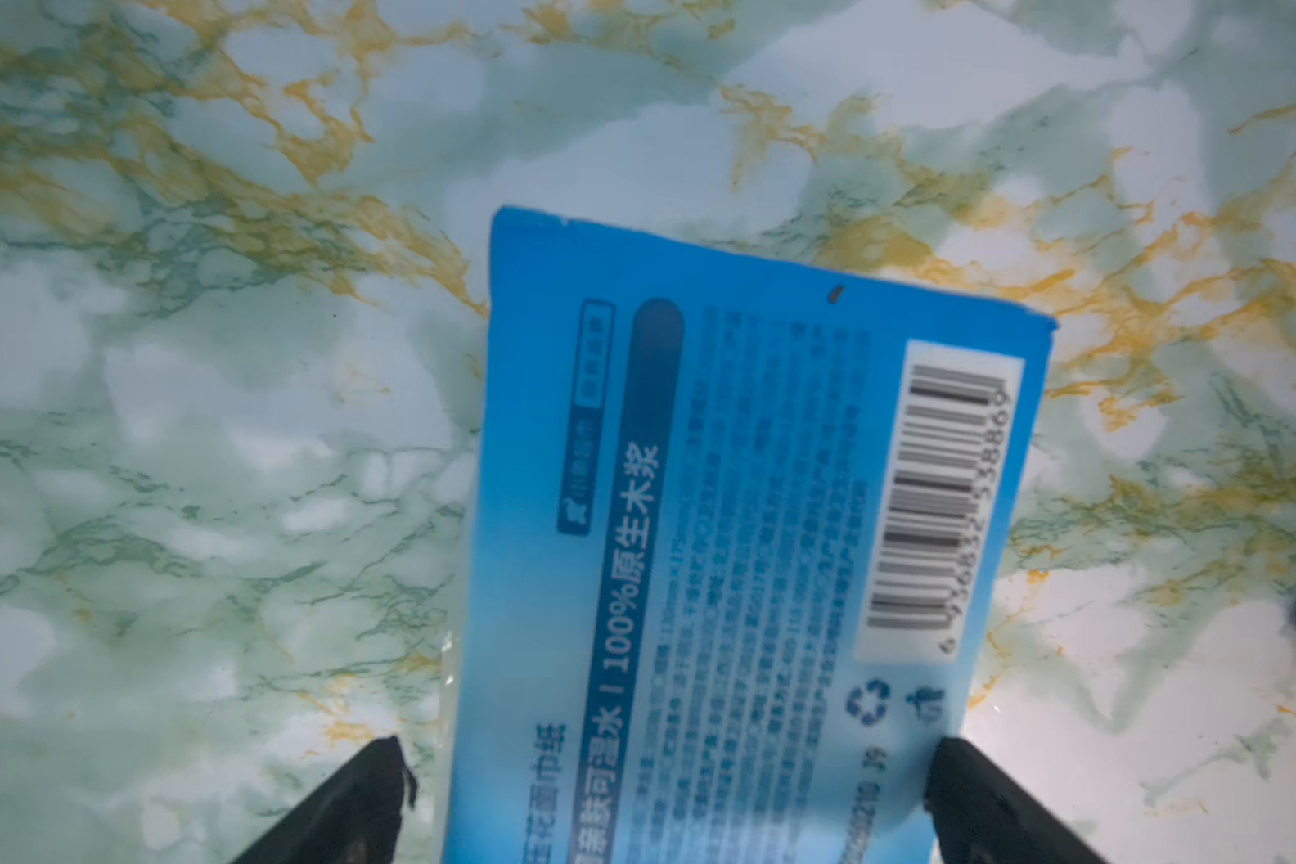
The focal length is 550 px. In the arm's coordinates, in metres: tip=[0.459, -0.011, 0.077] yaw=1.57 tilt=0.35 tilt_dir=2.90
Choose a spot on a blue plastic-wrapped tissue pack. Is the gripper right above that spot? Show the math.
Blue plastic-wrapped tissue pack: pixel (737, 548)
Going straight down, the gripper lands at: (657, 769)
Error right in the image: about 0.011 m
Error up in the image: about 0.040 m
Image right, in the arm's axes = (cos(yaw), sin(yaw)) = (cos(1.57), sin(1.57)) = (0.001, 1.000)
Image up, in the arm's axes = (-sin(yaw), cos(yaw)) = (-1.000, 0.001)
Move = error right * image right + error up * image up = 0.011 * (0.001, 1.000) + 0.040 * (-1.000, 0.001) = (-0.040, 0.011) m
Target = tip + move = (0.459, -0.011) + (-0.040, 0.011) = (0.419, 0.000) m
Distance to move = sqrt((-0.040)^2 + 0.011^2) = 0.041 m
Lined up (within 0.02 m)? 0.041 >= 0.02, so no
